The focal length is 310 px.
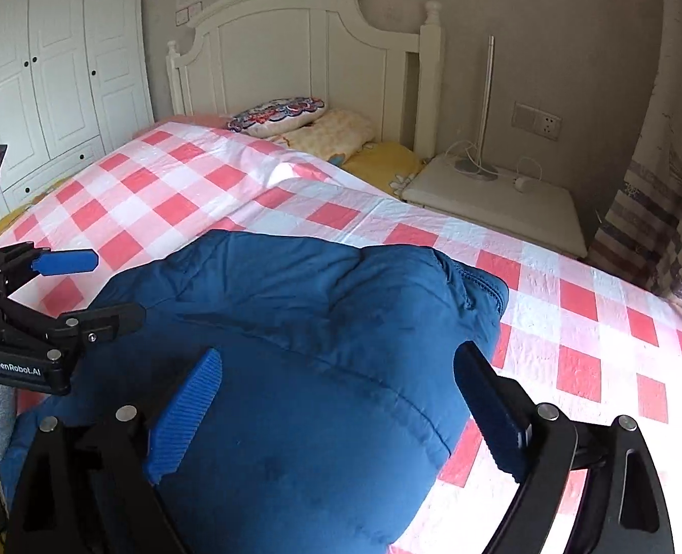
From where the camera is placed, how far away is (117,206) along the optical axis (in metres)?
0.389

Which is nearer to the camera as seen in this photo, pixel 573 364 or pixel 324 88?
pixel 573 364

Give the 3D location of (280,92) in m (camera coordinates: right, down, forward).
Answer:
(-0.259, -0.786, 1.151)

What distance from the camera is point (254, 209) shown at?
1.410 feet

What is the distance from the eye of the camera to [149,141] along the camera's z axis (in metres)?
0.508

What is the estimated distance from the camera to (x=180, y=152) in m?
0.495

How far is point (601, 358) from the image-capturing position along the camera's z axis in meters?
0.228

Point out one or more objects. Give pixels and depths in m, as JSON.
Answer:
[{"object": "white headboard", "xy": [318, 41], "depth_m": 0.932}, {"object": "white nightstand", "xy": [505, 198], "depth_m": 0.770}, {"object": "jacket", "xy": [318, 335], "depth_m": 0.152}]

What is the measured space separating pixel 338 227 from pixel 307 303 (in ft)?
0.767

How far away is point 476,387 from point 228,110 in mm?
1646

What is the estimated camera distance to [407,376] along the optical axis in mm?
135

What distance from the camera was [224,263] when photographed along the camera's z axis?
200 millimetres

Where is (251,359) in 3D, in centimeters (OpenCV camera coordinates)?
(-4.1, 3.8, 13.6)

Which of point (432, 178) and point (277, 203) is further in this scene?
point (432, 178)

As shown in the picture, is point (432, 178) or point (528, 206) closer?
point (528, 206)

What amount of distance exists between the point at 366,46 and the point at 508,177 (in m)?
0.661

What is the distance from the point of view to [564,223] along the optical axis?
2.245 feet

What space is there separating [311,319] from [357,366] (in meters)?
0.037
